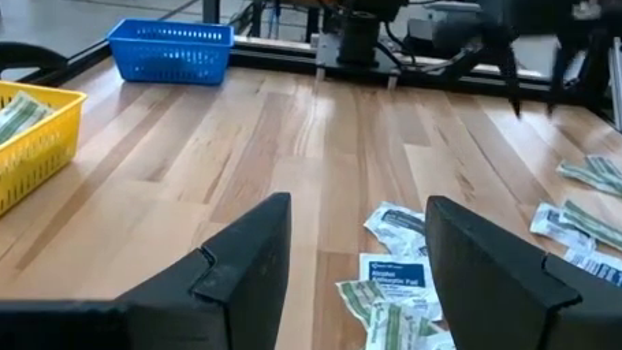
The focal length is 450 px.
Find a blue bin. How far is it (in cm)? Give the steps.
Position in the image: (166, 51)
Opposite edges: (110, 49), (228, 54)
Size in the image = √((228 − 110)² + (54 − 49)²) = 118 px
Actual size ≈ 14.2 cm
Distance from the camera = focal length × actual size / size in the image = 450 × 14.2 / 118 = 54.2 cm
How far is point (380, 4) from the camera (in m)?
0.619
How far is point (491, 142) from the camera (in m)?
0.528
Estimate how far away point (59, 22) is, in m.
3.353
